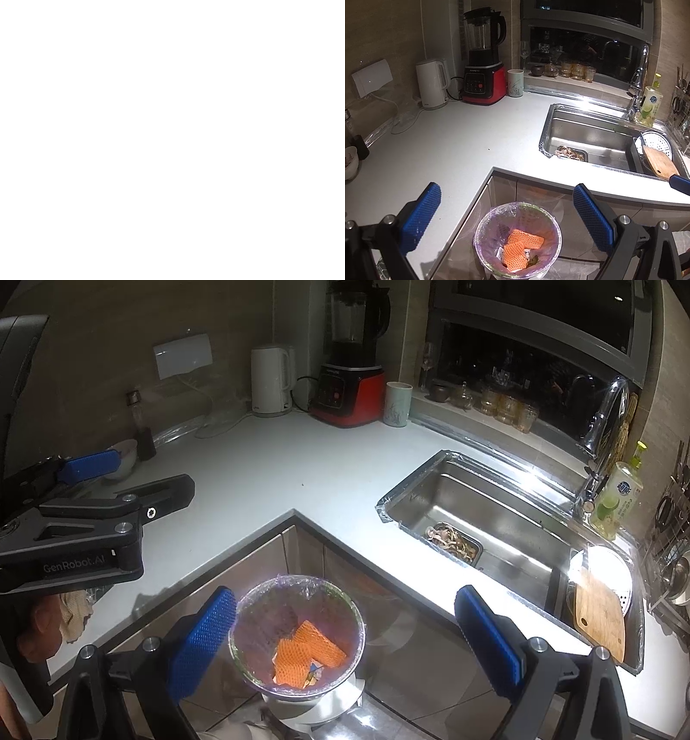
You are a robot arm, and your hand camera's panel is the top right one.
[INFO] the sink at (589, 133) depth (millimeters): 822
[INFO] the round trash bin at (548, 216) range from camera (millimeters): 494
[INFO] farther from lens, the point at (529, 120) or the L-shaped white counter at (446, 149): point at (529, 120)
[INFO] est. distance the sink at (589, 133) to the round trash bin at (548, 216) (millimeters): 521
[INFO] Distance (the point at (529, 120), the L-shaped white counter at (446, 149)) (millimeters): 354
